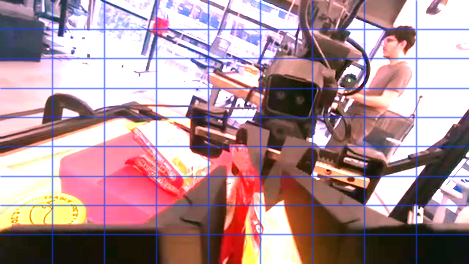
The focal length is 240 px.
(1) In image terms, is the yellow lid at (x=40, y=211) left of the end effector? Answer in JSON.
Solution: {"estimate": true}
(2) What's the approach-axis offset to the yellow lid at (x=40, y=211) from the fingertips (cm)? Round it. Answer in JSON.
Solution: {"estimate_cm": 4}
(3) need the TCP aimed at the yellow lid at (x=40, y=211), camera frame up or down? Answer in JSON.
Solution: {"estimate": "down"}
